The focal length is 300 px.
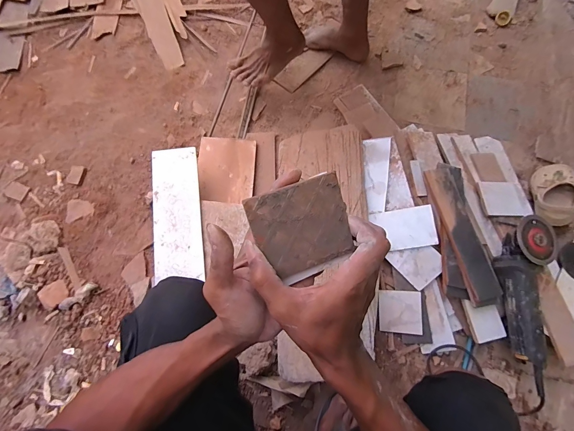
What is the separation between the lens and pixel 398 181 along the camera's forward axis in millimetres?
714

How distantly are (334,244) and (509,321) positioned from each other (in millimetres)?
556

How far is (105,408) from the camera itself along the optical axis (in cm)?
30.8

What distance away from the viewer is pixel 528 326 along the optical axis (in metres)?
0.585

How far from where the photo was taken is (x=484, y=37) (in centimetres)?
92.4

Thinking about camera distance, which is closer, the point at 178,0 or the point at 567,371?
the point at 567,371

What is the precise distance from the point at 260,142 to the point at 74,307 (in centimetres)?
59.6

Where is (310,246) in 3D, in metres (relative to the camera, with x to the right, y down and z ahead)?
(0.022, 0.029, 0.284)

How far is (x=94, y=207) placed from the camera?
779mm

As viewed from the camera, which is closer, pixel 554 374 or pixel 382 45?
pixel 554 374

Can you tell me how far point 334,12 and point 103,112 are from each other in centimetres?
75.5

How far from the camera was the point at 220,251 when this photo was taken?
9.10 inches

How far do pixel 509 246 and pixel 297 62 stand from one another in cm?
72.5

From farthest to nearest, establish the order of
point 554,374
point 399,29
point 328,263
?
1. point 399,29
2. point 554,374
3. point 328,263

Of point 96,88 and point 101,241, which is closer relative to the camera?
point 101,241

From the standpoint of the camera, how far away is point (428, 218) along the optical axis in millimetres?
656

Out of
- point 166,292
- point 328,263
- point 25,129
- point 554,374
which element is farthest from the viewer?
point 25,129

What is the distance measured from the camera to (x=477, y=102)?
2.812ft

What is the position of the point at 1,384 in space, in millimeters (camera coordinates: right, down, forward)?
(-616, 365, 651)

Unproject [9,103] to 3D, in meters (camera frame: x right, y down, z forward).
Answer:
(-0.788, -0.318, 0.857)

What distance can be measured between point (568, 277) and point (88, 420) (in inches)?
35.96

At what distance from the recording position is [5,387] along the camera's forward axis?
2.137ft

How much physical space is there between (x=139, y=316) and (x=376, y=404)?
0.291 metres
